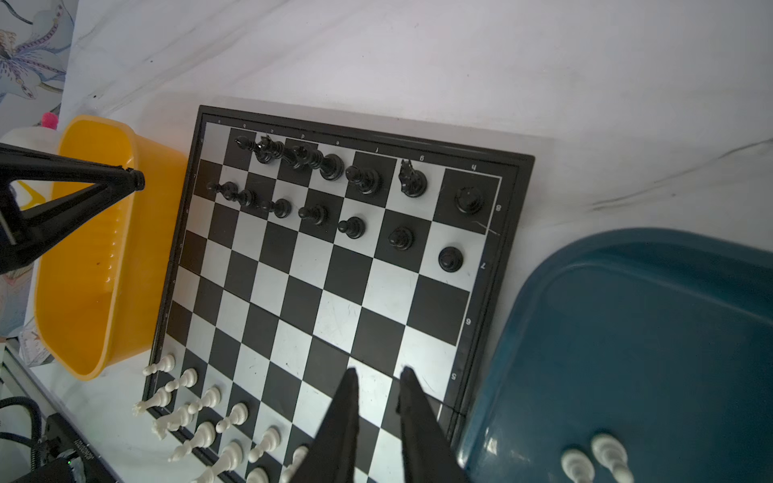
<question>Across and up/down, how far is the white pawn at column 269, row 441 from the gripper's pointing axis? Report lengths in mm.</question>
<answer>86 left, then 159 down</answer>
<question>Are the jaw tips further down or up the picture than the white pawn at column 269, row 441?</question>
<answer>up</answer>
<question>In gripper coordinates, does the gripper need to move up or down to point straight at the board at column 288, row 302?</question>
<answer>down</answer>
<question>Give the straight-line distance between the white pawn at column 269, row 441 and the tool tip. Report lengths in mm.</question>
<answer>192</answer>
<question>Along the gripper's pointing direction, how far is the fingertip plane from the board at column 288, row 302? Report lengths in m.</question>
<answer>0.118</answer>
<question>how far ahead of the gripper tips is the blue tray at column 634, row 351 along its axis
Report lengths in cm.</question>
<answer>4.6</answer>
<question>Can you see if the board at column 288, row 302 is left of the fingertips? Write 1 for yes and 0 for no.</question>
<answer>1</answer>
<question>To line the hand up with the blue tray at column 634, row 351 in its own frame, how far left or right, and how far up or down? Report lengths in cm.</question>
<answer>15.0 right, then 4.1 down</answer>
